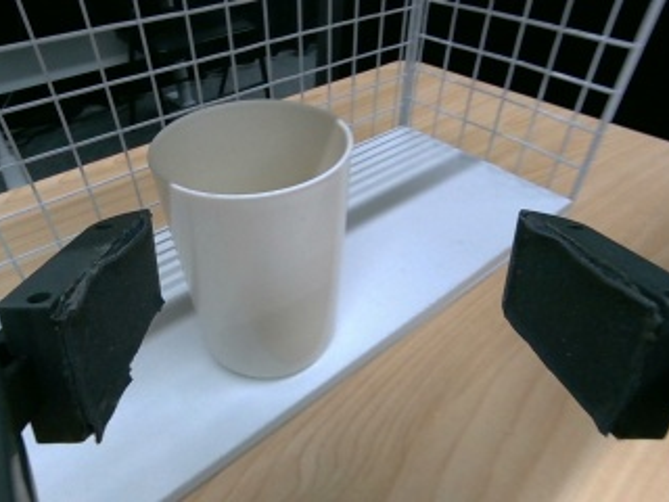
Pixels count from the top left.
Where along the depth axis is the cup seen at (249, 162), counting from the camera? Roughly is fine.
about 20 cm
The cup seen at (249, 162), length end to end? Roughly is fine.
about 11 cm
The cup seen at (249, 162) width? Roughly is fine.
about 6 cm
